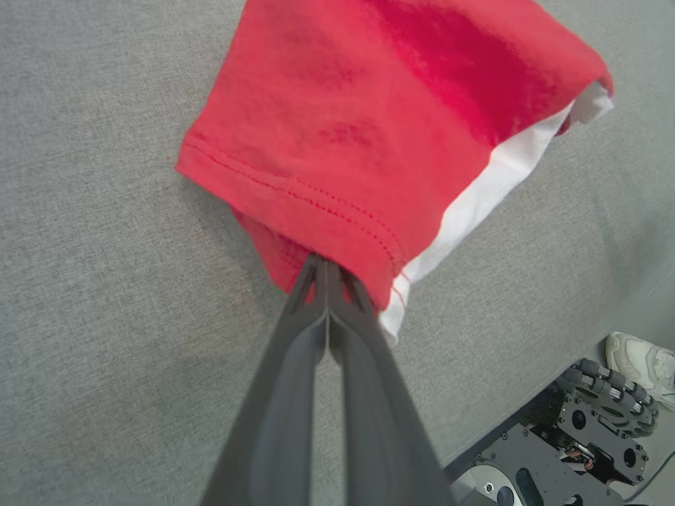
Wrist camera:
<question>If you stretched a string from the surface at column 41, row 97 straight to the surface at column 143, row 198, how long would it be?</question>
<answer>about 6.7 cm</answer>
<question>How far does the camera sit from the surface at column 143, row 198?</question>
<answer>about 15.4 cm</answer>
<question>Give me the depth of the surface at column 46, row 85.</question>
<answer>about 14.7 cm</answer>
